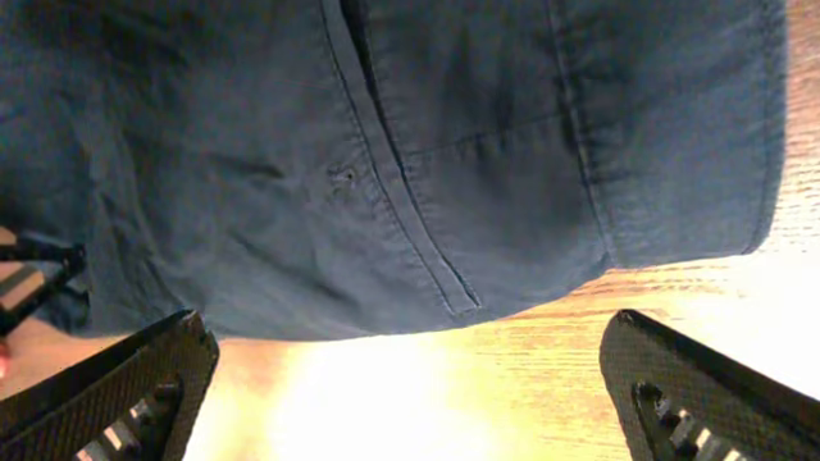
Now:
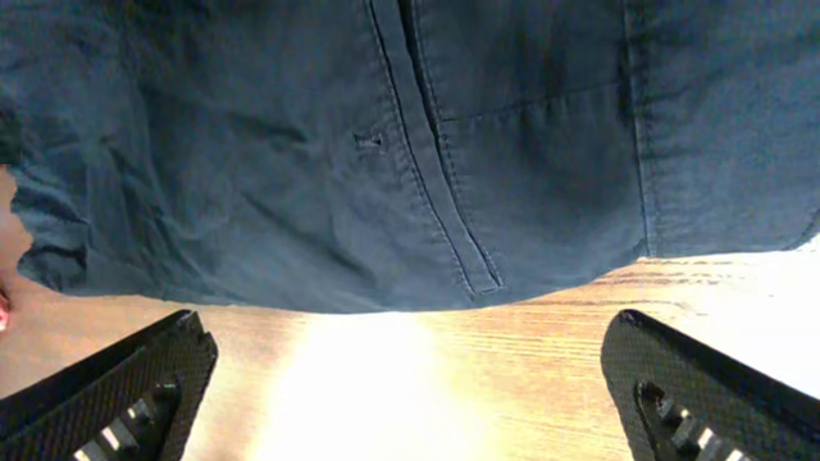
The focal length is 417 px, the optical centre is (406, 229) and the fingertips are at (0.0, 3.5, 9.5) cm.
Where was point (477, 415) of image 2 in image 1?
[474, 431]
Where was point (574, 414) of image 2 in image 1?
[567, 424]
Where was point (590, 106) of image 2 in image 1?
[538, 136]
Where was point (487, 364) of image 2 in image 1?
[479, 380]
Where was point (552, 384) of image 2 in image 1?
[544, 396]
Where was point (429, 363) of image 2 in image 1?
[424, 382]
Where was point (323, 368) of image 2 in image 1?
[320, 394]
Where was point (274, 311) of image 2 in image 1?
[268, 343]
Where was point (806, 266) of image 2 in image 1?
[774, 266]
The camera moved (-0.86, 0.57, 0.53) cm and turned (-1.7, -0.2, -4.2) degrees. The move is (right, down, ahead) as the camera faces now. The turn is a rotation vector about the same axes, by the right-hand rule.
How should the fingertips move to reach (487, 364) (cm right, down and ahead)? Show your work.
In image 1: (479, 380)
Lens distortion: small
With the camera's turn undone = (479, 380) rotated by (1.7, 0.2, 4.2) degrees = (469, 371)
Disparity in x = 469 - 487 = -18 px
Pixels from centre = 469 - 406 = 63 px
Depth = (focal length · move right - pixels from centre · move ahead) / disparity = (417 · (-0.86) - 63 · 0.53) / (-18) = (-358.62 - 33.39) / (-18) = -392.01 / (-18) = 21.8 cm
Right of the camera = (x - centre x) · depth / focal length = (487 - 406) · 21.8 / 417 = 4.2 cm
Down from the camera = (y - centre y) · depth / focal length = (364 - 229) · 21.8 / 417 = 7.1 cm
Offset = (right, down, depth) - fingertips = (4.2, 7.1, 21.8) - (0.0, 3.5, 9.5) = (4.2, 3.6, 12.3) cm
Between the fingers? no
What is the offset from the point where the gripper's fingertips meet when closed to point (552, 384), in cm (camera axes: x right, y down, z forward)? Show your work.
In image 1: (544, 396)
Lens distortion: small
With the camera's turn undone = (544, 396) rotated by (1.7, 0.2, 4.2) degrees = (532, 392)
Disparity in x = 532 - 552 = -20 px
Pixels from centre = 532 - 406 = 126 px
Depth = (focal length · move right - pixels from centre · move ahead) / disparity = (417 · (-0.86) - 126 · 0.53) / (-20) = (-358.62 - 66.78) / (-20) = -425.4 / (-20) = 21.3 cm
Right of the camera = (x - centre x) · depth / focal length = (552 - 406) · 21.3 / 417 = 7.5 cm
Down from the camera = (y - centre y) · depth / focal length = (384 - 229) · 21.3 / 417 = 7.9 cm
Offset = (right, down, depth) - fingertips = (7.5, 7.9, 21.3) - (0.0, 3.5, 9.5) = (7.5, 4.4, 11.8) cm
Between the fingers? no
